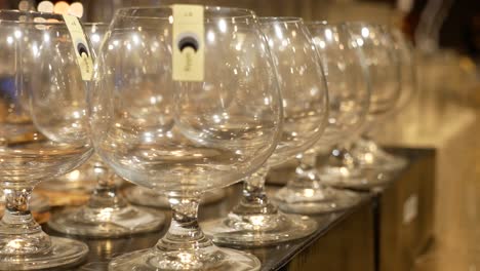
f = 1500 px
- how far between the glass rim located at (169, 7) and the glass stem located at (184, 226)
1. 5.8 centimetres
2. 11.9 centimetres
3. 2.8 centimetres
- 2
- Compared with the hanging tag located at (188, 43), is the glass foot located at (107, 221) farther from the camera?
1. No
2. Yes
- 2
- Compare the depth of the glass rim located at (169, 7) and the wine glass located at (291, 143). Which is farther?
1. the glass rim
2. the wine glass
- 2
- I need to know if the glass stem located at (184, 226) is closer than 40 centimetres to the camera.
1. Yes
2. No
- 2
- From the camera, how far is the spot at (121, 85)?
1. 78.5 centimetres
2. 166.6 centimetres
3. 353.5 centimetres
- 1
